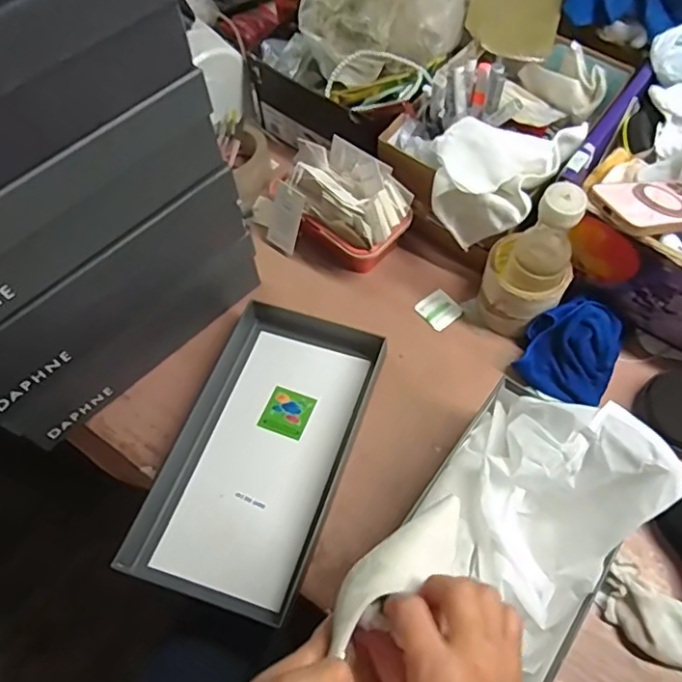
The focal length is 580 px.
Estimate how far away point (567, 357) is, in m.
0.603
